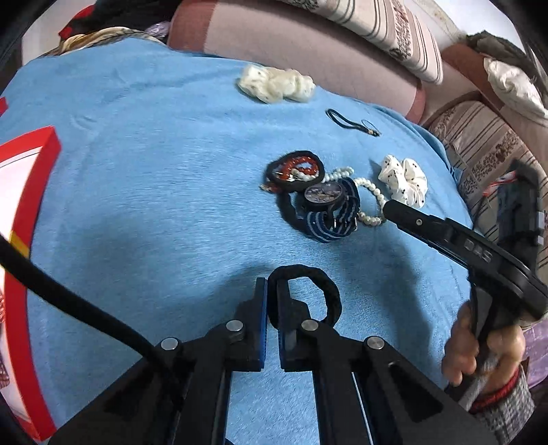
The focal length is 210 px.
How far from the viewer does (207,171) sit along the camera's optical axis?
17.1 centimetres

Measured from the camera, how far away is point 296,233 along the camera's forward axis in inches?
6.94

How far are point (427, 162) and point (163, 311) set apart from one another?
0.589 m

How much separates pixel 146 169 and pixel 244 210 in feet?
0.303

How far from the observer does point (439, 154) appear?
481mm

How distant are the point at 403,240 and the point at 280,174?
176 mm

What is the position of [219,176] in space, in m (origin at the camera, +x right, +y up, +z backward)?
(-0.046, 0.045, -0.173)

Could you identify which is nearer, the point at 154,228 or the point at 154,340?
the point at 154,340

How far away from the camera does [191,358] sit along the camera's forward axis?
62 mm

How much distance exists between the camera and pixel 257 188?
0.182m

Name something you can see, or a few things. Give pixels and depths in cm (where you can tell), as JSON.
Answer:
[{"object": "black hair tie", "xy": [322, 284]}, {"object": "blue blanket", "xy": [154, 192], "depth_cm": 14.5}]

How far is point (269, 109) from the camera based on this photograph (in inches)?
9.75

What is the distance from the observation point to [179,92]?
21.1 cm

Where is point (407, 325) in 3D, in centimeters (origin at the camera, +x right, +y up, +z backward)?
(13.9, -10.0, -16.9)

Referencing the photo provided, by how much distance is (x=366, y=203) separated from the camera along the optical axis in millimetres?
232

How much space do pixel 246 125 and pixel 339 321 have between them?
219mm

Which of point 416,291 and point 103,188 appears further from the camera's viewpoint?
point 416,291

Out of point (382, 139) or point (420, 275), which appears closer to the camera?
point (420, 275)
